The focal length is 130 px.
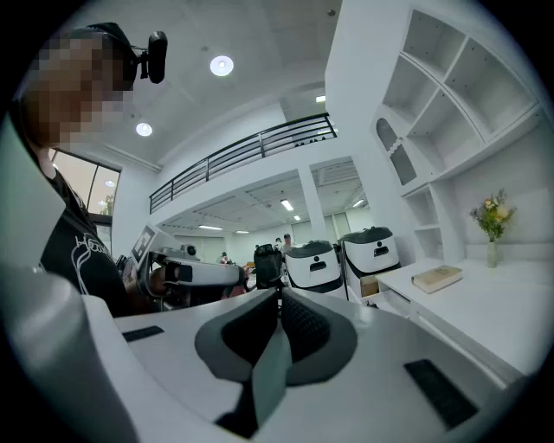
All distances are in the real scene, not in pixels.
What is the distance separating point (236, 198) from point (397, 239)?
3.415 metres

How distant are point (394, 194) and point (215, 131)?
14.819 ft

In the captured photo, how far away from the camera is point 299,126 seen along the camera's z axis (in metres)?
2.536

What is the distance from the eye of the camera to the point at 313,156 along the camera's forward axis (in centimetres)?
217.1

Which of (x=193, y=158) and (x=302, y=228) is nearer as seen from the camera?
(x=193, y=158)

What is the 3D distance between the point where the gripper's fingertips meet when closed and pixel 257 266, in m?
2.089

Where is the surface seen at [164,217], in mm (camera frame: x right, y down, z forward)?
(-3315, -167, 3074)

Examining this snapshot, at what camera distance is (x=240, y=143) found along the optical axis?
2.834 meters

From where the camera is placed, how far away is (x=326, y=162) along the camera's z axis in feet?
7.102

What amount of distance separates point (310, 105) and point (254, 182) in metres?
2.750

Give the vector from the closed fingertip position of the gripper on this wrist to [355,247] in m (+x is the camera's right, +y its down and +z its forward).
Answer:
(0.791, 0.200, 1.117)

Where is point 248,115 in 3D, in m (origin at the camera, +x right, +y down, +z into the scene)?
(-0.853, -3.034, 3.004)

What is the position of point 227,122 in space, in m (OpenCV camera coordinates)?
(-1.585, -3.082, 3.240)

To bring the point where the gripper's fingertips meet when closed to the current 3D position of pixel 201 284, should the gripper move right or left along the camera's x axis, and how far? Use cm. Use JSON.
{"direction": "left", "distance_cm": 9.1}

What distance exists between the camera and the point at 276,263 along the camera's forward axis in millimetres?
1980

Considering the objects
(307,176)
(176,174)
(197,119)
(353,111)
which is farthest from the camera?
(176,174)

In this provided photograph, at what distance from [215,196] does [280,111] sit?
2.765 meters

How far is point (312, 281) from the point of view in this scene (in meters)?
1.204

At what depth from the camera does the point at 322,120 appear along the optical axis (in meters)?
2.438

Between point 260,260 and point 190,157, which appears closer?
point 260,260

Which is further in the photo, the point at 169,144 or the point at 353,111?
the point at 169,144

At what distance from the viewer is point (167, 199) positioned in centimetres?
331.4

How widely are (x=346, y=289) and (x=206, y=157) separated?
4.120 metres

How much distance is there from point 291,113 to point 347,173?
2.199 meters

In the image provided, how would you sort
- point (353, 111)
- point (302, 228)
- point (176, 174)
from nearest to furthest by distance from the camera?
point (353, 111) → point (176, 174) → point (302, 228)

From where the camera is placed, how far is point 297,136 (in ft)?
8.330

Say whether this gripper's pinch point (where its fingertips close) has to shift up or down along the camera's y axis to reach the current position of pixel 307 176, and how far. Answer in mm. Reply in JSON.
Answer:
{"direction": "up", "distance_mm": 866}
